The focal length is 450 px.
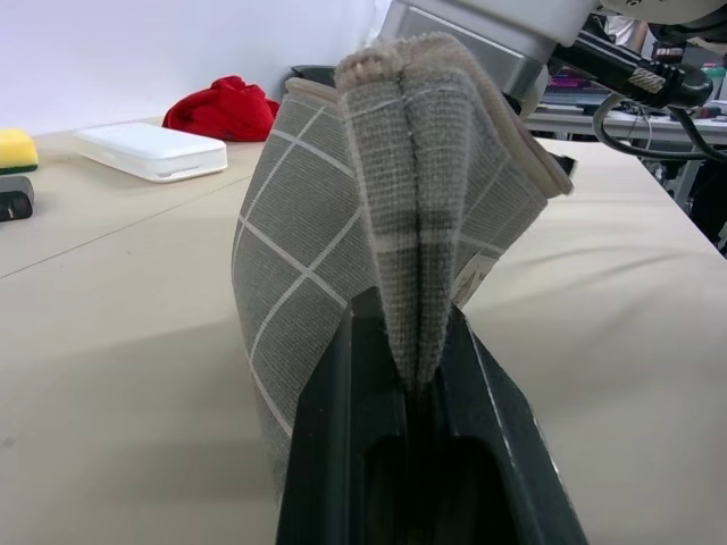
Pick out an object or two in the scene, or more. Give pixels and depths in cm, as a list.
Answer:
- folded plaid fabric (342, 216): 11.5 cm

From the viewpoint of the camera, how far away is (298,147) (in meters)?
0.133

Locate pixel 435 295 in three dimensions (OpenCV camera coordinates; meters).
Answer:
(0.010, 0.003, 0.062)

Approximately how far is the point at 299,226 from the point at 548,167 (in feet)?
0.220

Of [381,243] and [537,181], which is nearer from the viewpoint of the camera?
[381,243]

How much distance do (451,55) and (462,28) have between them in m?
0.093

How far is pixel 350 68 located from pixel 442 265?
3.1cm

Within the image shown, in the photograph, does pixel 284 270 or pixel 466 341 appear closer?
pixel 466 341

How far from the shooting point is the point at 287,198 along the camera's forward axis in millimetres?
129

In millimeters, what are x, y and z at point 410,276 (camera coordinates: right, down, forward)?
(7, 0, 62)

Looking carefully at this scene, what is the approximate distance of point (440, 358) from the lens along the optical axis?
0.209 ft

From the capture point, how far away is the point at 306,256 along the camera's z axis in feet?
0.385

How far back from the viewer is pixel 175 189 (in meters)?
0.445

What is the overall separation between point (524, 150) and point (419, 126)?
5.3 centimetres

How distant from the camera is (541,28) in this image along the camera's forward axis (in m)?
0.139

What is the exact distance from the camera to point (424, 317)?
0.204 ft

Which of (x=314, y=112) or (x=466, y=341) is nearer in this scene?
(x=466, y=341)

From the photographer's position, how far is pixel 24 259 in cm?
28.9
